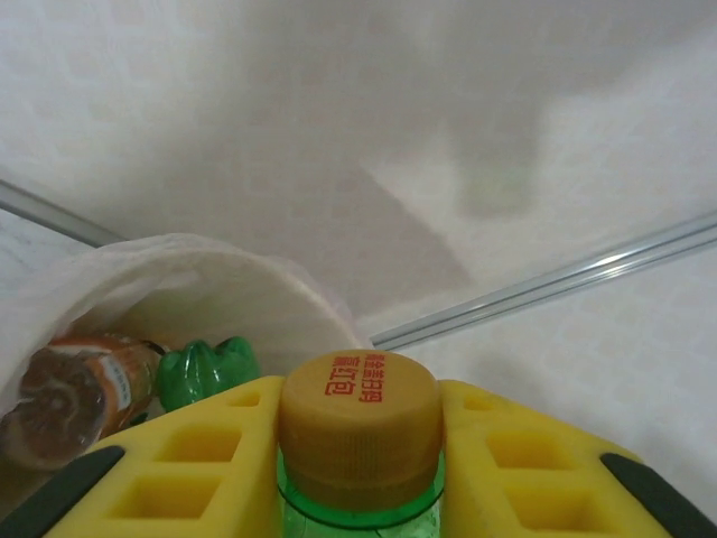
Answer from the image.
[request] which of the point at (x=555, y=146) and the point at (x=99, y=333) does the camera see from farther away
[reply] The point at (x=555, y=146)
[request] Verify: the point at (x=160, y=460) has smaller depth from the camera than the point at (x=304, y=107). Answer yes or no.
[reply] Yes
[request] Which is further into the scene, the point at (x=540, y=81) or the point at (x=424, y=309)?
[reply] The point at (x=424, y=309)
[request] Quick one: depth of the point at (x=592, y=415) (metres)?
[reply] Approx. 0.60m
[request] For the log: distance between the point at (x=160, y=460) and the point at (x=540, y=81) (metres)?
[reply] Approx. 0.42m
